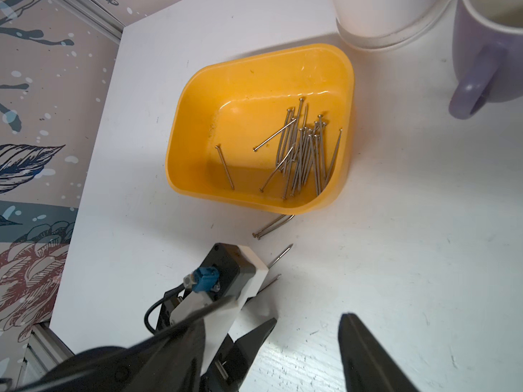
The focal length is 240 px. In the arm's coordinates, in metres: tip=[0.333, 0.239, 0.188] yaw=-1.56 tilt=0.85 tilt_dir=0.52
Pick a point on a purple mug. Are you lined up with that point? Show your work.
Purple mug: at (520, 51)
Going straight down, the gripper lands at: (356, 283)
Error right in the image ≈ 0.121 m
Error up in the image ≈ 0.136 m
Image right, in the arm's axes = (cos(yaw), sin(yaw)) = (cos(-1.56), sin(-1.56)) = (0.011, -1.000)
Image up, in the arm's axes = (-sin(yaw), cos(yaw)) = (1.000, 0.011)
Move = error right × image right + error up × image up = 0.121 × (0.011, -1.000) + 0.136 × (1.000, 0.011) = (0.137, -0.120) m
Goal = tip + move = (0.333, 0.239) + (0.137, -0.120) = (0.470, 0.119) m
Length of the move = √(0.137² + (-0.120)²) = 0.182 m
Lined up (within 0.02 m)? 0.182 ≥ 0.02, so no
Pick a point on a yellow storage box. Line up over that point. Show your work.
Yellow storage box: at (241, 106)
Going straight down, the gripper lands at: (356, 283)
Error right in the image ≈ -0.146 m
Error up in the image ≈ 0.229 m
Image right, in the arm's axes = (cos(yaw), sin(yaw)) = (cos(-1.56), sin(-1.56)) = (0.011, -1.000)
Image up, in the arm's axes = (-sin(yaw), cos(yaw)) = (1.000, 0.011)
Move = error right × image right + error up × image up = -0.146 × (0.011, -1.000) + 0.229 × (1.000, 0.011) = (0.227, 0.149) m
Goal = tip + move = (0.333, 0.239) + (0.227, 0.149) = (0.560, 0.388) m
Length of the move = √(0.227² + 0.149²) = 0.272 m
Lined up to begin with (within 0.02 m)? 0.272 ≥ 0.02, so no
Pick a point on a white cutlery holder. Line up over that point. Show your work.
White cutlery holder: at (387, 9)
Going straight down, the gripper lands at: (356, 283)
Error right in the image ≈ 0.058 m
Error up in the image ≈ 0.231 m
Image right, in the arm's axes = (cos(yaw), sin(yaw)) = (cos(-1.56), sin(-1.56)) = (0.011, -1.000)
Image up, in the arm's axes = (-sin(yaw), cos(yaw)) = (1.000, 0.011)
Move = error right × image right + error up × image up = 0.058 × (0.011, -1.000) + 0.231 × (1.000, 0.011) = (0.232, -0.055) m
Goal = tip + move = (0.333, 0.239) + (0.232, -0.055) = (0.565, 0.184) m
Length of the move = √(0.232² + (-0.055)²) = 0.238 m
Lined up to begin with (within 0.02 m)? 0.238 ≥ 0.02, so no
